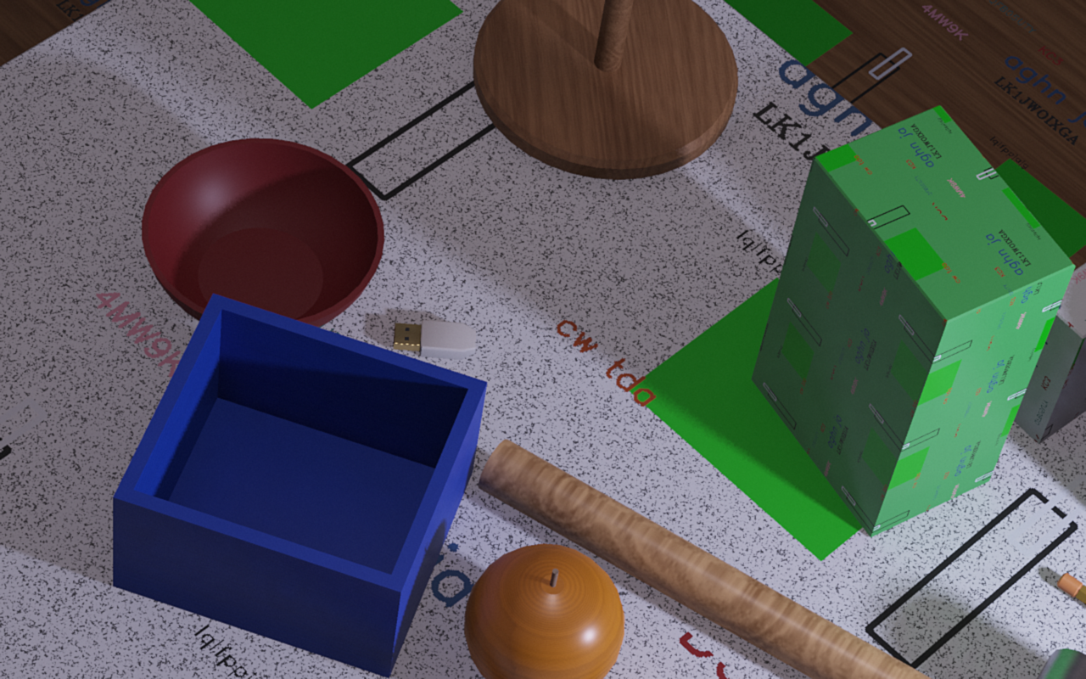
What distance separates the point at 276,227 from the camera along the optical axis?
4.727ft

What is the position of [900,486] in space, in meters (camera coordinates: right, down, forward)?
(0.154, 0.064, 1.354)

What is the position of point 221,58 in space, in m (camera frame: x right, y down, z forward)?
(-0.154, -0.135, 1.504)

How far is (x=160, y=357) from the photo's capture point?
4.579 feet

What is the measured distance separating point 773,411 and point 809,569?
84 mm

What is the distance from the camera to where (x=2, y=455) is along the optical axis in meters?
1.356

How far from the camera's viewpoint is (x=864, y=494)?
4.490ft

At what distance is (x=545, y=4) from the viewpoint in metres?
1.529

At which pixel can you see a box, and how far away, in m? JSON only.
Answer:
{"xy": [908, 318], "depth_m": 1.279}

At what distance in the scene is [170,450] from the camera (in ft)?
4.324

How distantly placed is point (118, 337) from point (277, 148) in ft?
0.374

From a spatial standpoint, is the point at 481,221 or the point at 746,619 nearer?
the point at 746,619

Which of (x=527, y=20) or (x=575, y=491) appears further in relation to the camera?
(x=527, y=20)

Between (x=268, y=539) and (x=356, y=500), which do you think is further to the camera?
(x=356, y=500)

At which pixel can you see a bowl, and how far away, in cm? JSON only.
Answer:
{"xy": [263, 230], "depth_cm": 144.0}

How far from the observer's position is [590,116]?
1490mm

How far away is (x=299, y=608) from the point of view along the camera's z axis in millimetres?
1290

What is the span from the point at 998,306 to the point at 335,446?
0.301 m

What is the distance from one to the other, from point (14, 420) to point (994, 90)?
1470 millimetres
